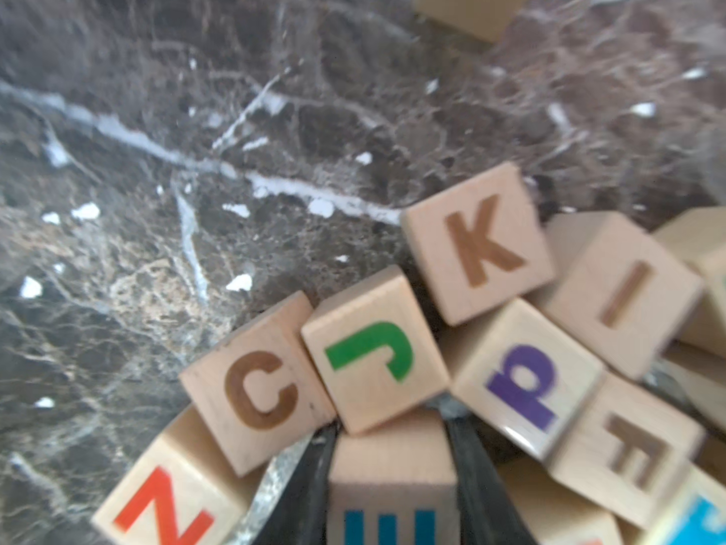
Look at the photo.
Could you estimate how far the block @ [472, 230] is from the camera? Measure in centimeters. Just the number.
8.3
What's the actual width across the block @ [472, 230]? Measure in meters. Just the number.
0.031
